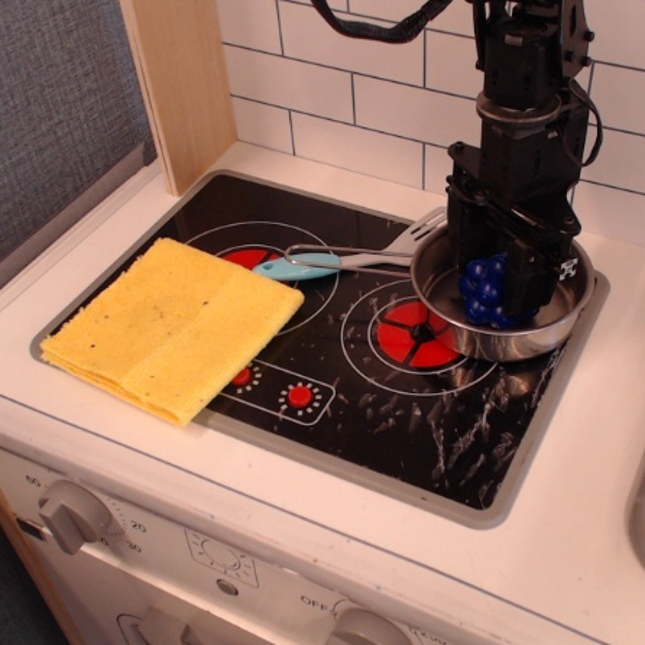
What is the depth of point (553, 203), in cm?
43.3
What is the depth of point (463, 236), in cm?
48.5
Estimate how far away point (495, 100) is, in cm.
41.2
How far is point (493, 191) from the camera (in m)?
0.440
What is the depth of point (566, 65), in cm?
39.3
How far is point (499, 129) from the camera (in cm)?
42.0
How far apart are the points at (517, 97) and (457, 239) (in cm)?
9.9
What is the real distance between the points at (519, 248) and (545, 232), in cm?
1.5
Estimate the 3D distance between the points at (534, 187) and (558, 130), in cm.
3.0
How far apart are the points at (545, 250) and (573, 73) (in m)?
0.084
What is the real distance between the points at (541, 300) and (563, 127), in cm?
9.3
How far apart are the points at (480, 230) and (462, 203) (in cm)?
2.6
